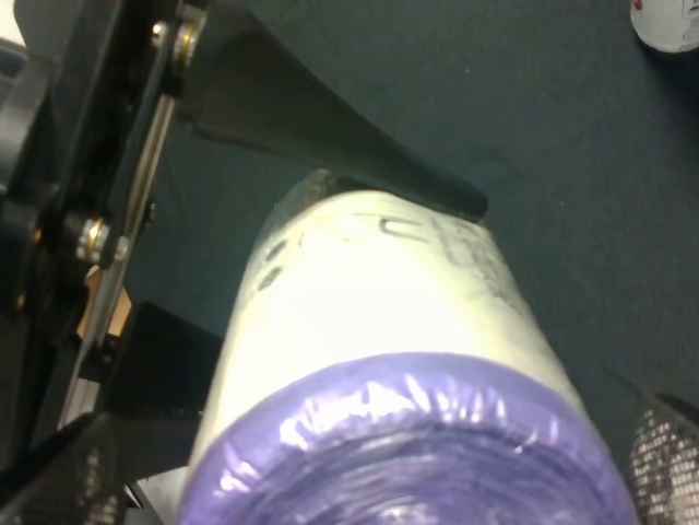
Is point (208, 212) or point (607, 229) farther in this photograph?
point (208, 212)

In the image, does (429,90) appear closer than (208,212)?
Yes

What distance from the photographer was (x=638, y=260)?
37.8cm

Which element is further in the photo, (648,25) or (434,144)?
(434,144)

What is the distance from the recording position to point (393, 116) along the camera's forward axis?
449 mm

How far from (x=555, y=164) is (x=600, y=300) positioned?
0.086m

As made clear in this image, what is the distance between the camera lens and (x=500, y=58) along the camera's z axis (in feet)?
1.408

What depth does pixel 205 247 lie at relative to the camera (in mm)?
491

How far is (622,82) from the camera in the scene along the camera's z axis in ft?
1.307

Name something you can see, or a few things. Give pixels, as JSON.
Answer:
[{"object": "cap", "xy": [404, 448]}]

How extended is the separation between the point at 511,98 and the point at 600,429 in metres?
0.205

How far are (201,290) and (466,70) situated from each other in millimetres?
241

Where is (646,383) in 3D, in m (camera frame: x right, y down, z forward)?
(0.160, 0.065, 0.365)

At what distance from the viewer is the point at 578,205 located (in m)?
0.396

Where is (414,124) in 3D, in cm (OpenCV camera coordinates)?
(4.2, -9.2, 44.3)

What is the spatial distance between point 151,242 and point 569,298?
0.308 meters

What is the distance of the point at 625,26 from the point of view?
15.84 inches

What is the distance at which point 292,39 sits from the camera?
0.493 m
